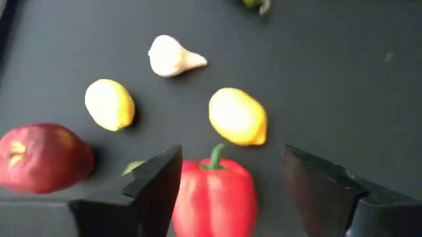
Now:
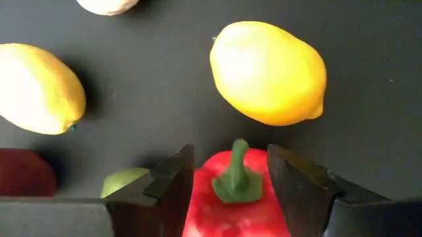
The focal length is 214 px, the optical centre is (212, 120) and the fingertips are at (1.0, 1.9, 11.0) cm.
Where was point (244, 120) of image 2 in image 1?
[221, 140]
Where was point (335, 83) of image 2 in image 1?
[276, 126]
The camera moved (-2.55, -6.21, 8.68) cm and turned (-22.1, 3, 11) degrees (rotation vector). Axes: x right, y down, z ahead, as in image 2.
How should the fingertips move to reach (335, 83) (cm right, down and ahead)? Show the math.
Match in image 1: (276, 126)
Lens distortion: small
Without the rotation = (276, 126) rotated by (22.1, -3, -11) degrees = (260, 29)
Parallax in x = 260 - 335 = -75 px
Pixels from centre = 260 - 212 = 48 px
Depth = (focal length * move right - pixels from centre * move ahead) / parallax = (214 * (-2.55) - 48 * 8.68) / (-75) = (-545.7 - 416.64) / (-75) = -962.34 / (-75) = 12.8 cm
Right of the camera = (x - centre x) * depth / focal length = (335 - 212) * 12.8 / 214 = 7.4 cm
Down from the camera = (y - centre y) * depth / focal length = (83 - 120) * 12.8 / 214 = -2.2 cm
From the fingertips = (right, down, depth) - fingertips = (7.4, -2.2, 12.8) - (1.0, 1.9, 11.0) = (6.4, -4.1, 1.8) cm
Between the fingers? no
